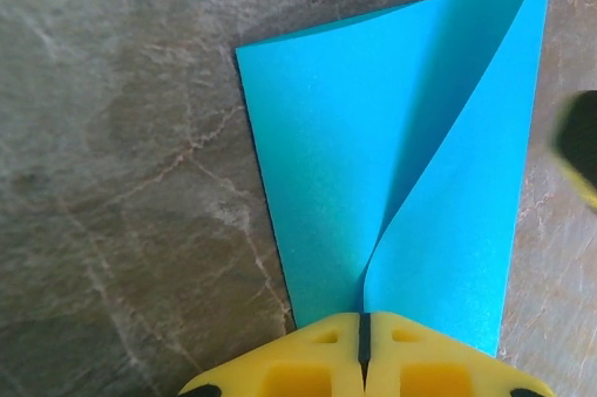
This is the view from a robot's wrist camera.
Input: To point the jaws dead-on at the paper at (377, 142), how much should they move horizontally and vertically in the gripper's own frame? No need to be exact. Reply in plain English.
Output: Move 2 mm to the right and 39 mm up.
Input: What distance along the pointing axis separates the jaws from the paper at (377, 142)? No need to be exact. Reply in plain English.
Output: 8 mm.
